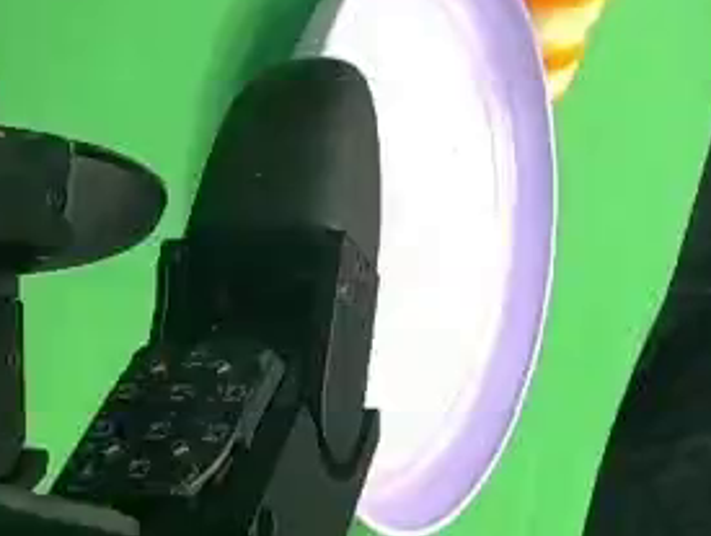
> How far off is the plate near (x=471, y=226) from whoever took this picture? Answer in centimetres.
34.6 centimetres.
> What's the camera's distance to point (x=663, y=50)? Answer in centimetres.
57.8 centimetres.
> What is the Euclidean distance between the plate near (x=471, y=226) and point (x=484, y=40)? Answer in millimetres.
60 millimetres.
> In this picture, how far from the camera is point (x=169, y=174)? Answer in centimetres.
23.3 centimetres.
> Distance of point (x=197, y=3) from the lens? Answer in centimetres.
24.0 centimetres.
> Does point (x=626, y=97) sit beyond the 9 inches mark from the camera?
Yep.
